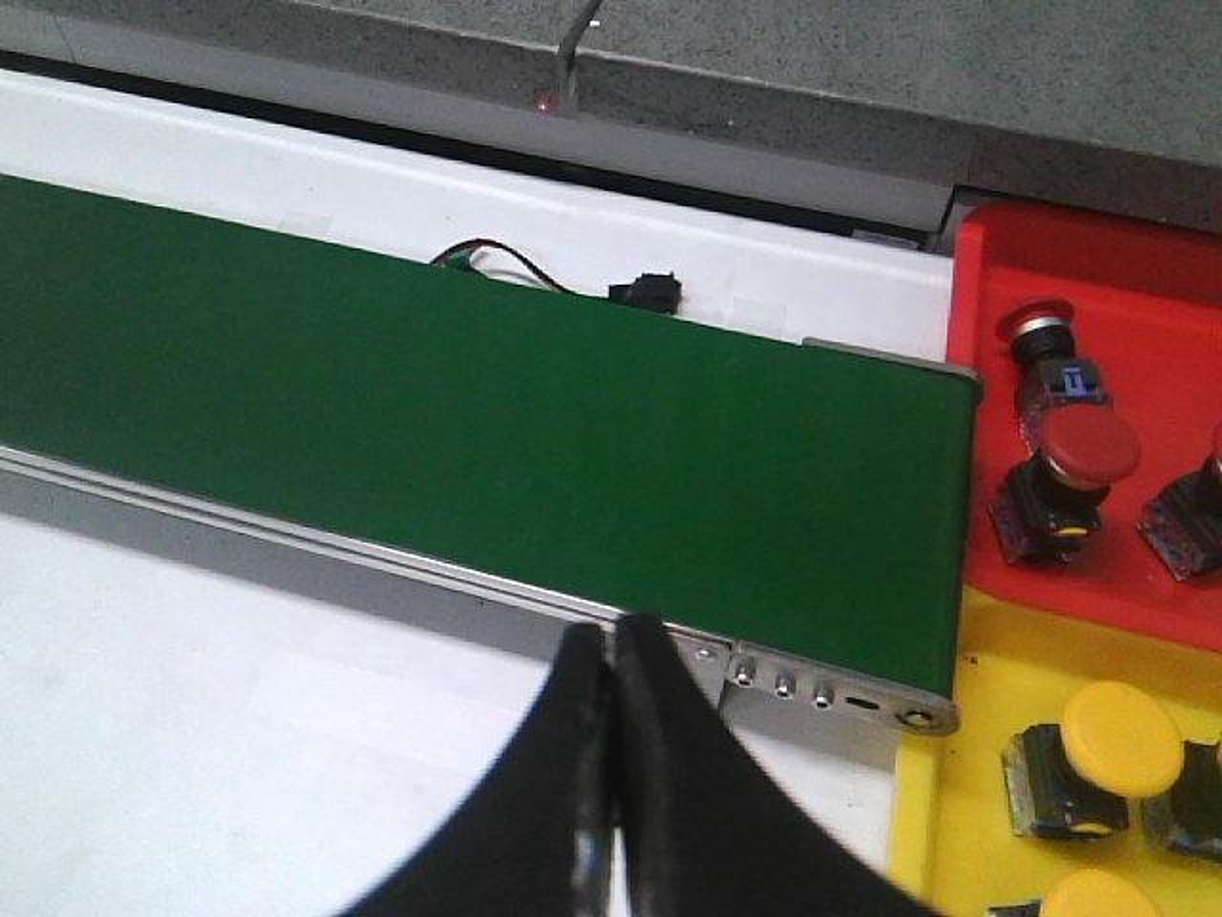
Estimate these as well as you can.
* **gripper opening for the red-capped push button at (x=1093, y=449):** 3.7 centimeters
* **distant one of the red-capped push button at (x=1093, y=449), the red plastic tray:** The red plastic tray
